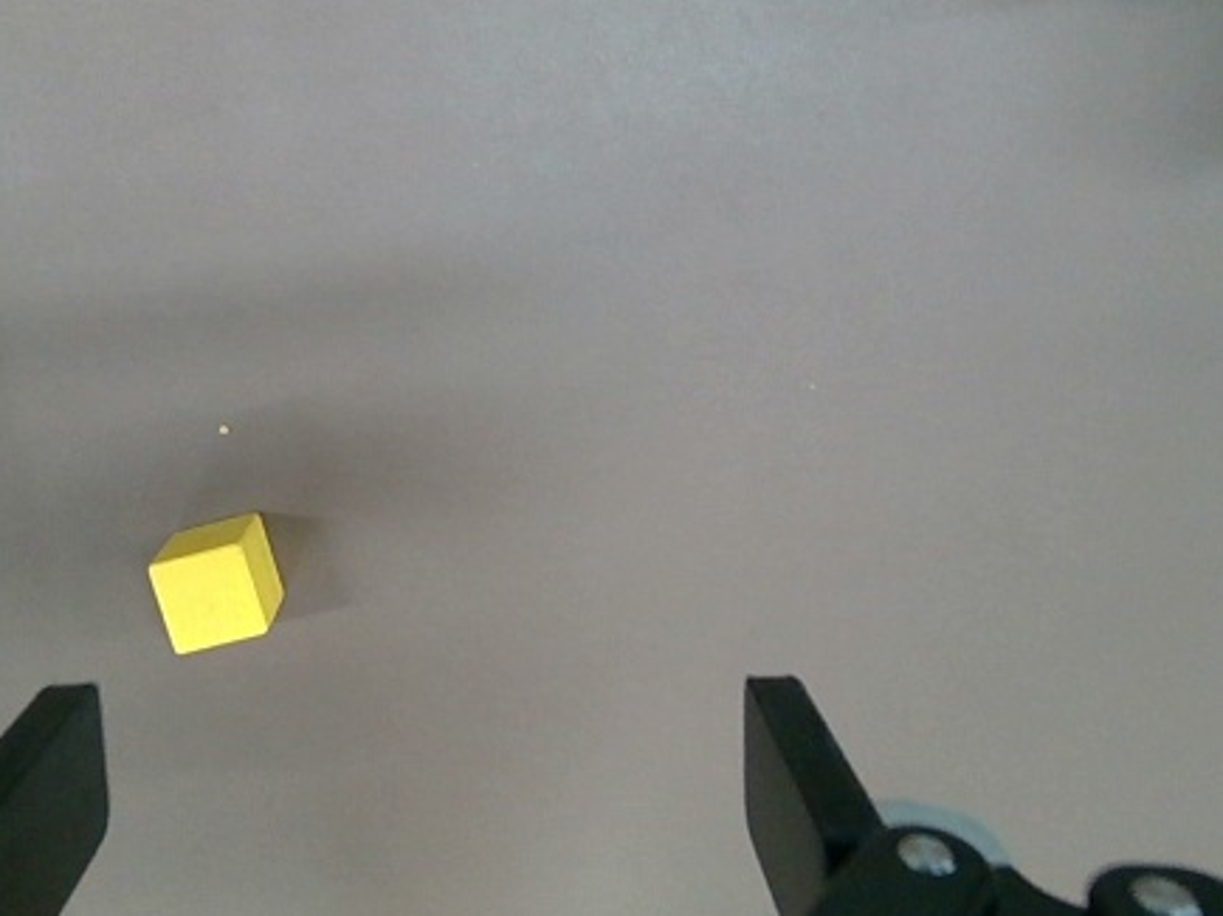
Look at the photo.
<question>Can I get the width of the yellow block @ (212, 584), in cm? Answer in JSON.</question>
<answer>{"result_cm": 6.1}</answer>
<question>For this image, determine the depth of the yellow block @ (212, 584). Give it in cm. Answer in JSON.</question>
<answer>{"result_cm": 53.1}</answer>
